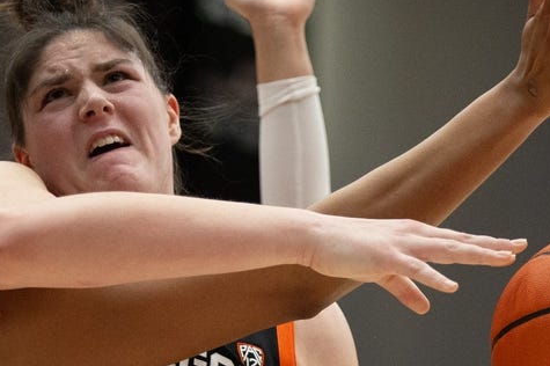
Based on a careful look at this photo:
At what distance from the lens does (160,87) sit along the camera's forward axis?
3264 millimetres

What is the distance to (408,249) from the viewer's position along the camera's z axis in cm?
223

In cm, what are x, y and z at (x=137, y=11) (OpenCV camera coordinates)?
(-28, -36, 350)

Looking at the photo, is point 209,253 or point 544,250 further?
point 544,250

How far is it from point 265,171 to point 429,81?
1042cm

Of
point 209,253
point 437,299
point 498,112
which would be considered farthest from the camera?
point 437,299

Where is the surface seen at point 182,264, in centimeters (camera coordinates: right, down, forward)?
(-12, 11, 227)

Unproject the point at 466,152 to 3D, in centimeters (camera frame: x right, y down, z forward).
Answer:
(29, -5, 260)

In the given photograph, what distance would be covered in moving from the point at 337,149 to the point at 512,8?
1.78 m

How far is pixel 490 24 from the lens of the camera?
13.6 metres

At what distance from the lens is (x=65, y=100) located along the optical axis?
3.06 metres

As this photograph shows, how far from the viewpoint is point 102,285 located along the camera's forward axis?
2340 millimetres

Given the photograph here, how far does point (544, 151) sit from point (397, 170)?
1089 cm

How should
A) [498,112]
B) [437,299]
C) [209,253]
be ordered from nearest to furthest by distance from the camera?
[209,253] < [498,112] < [437,299]

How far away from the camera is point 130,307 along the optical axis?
8.02 feet

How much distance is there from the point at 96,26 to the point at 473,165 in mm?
901

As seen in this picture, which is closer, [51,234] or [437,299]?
[51,234]

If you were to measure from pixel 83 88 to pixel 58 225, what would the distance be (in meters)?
0.82

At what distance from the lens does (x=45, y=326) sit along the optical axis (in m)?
2.44

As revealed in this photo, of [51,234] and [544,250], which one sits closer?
[51,234]

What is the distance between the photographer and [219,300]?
245cm

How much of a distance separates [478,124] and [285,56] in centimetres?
94

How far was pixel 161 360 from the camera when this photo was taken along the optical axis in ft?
8.18
